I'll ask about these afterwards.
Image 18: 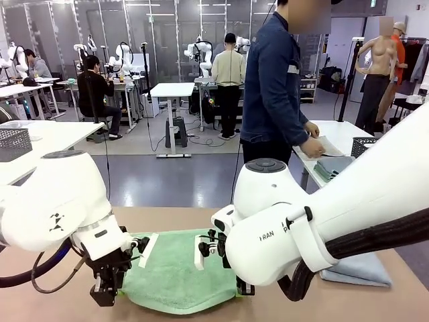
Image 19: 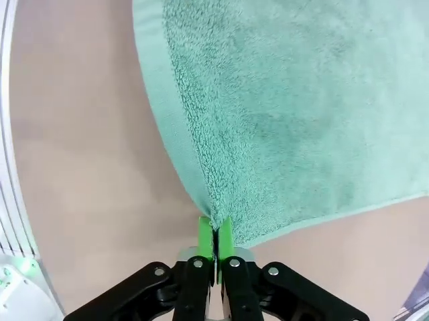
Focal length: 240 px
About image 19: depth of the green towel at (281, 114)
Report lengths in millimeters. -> Approximately 159 mm.
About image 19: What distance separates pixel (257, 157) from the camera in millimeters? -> Approximately 164 mm.
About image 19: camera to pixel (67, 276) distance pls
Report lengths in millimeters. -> Approximately 196 mm.
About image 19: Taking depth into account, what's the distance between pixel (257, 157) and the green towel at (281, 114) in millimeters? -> Approximately 34 mm.
